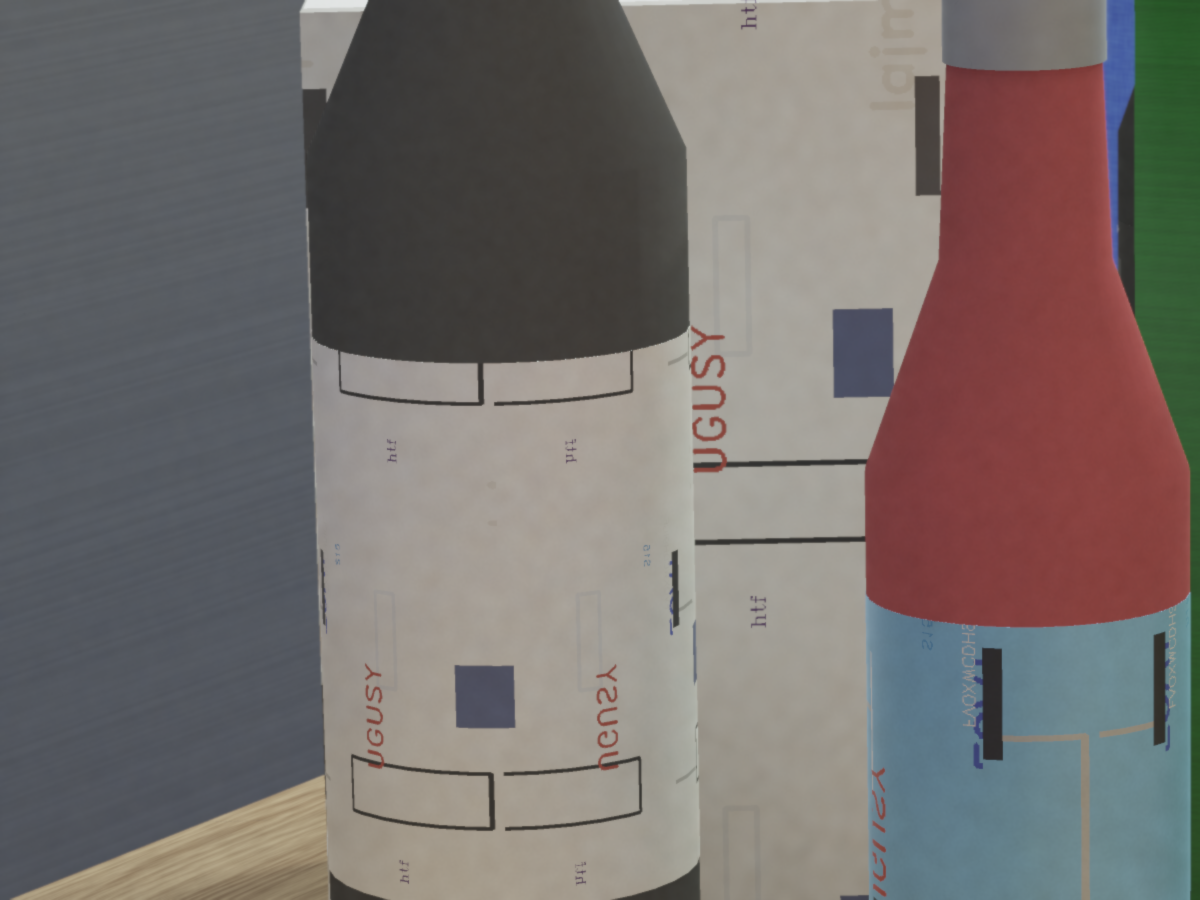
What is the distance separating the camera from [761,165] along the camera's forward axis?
1169 millimetres

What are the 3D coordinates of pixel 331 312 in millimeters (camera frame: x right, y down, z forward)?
(-53, -27, 1072)

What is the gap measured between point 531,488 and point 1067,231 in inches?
5.28

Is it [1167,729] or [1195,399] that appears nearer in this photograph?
[1167,729]

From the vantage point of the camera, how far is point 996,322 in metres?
0.981

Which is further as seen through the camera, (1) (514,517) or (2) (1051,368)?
(1) (514,517)

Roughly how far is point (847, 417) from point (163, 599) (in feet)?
1.649

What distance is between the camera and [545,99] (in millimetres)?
1053

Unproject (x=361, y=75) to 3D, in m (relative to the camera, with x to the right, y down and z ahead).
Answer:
(-0.047, -0.073, 1.066)

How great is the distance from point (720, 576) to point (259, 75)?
0.513 meters

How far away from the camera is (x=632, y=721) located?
1079 mm

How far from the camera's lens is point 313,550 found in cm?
170.9

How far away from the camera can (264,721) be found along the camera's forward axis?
1695 mm

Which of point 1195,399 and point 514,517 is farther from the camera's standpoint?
point 1195,399

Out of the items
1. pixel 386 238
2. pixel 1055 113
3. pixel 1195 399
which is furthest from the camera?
pixel 1195 399

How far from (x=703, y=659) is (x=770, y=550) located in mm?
28

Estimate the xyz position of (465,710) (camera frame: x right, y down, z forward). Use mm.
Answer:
(-26, 51, 1070)

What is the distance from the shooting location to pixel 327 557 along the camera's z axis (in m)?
1.088

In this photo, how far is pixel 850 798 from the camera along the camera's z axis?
1197 millimetres

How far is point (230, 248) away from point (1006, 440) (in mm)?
707

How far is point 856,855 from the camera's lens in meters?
1.200

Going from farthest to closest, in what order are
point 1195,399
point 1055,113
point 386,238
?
point 1195,399 → point 386,238 → point 1055,113

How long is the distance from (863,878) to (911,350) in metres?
0.233
